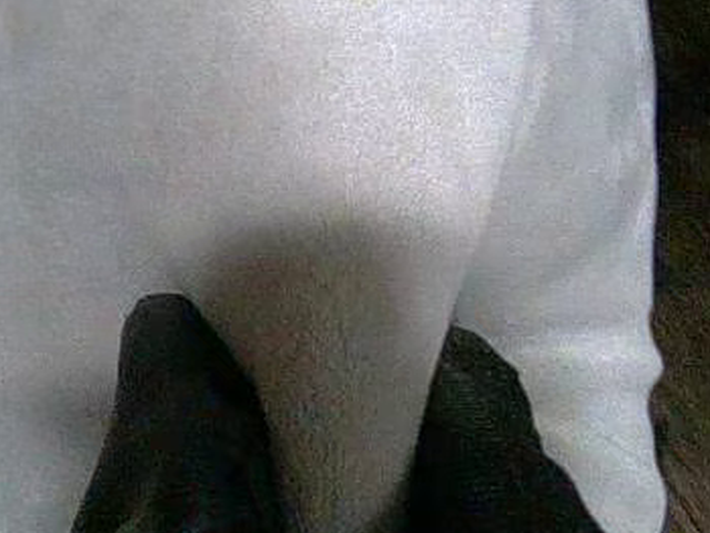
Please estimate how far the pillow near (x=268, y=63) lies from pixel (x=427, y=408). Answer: Just about 35 millimeters.
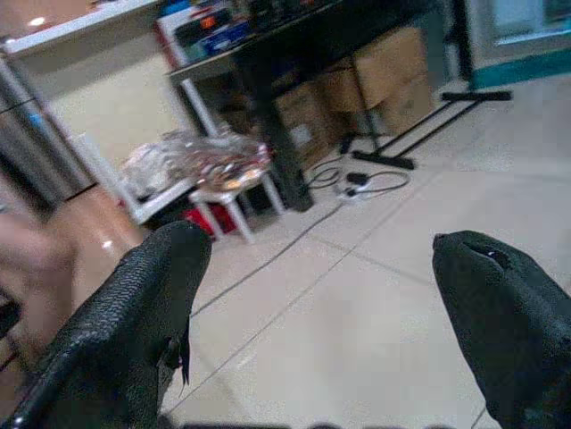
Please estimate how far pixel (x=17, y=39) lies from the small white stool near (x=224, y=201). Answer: Just about 938 millimeters.
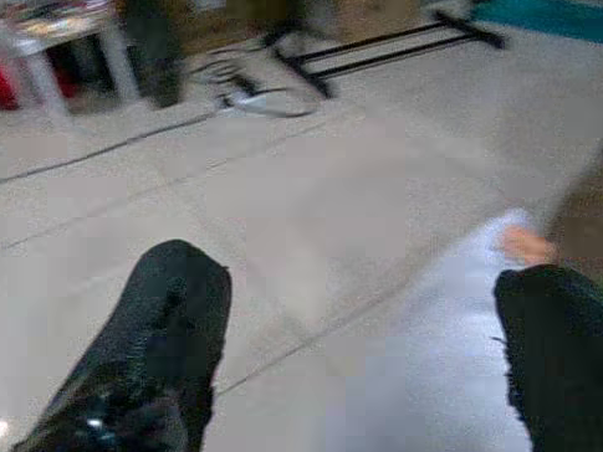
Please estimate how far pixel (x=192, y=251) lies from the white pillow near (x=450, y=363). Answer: Just about 321 millimeters.
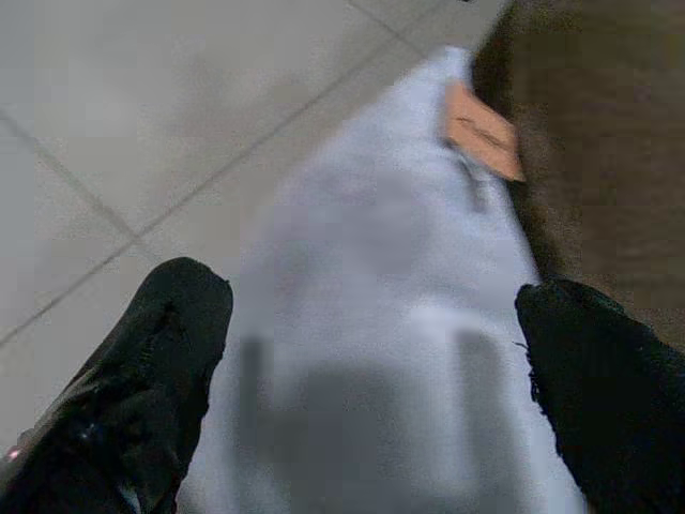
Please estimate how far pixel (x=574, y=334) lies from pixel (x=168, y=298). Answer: Just about 76 millimeters.
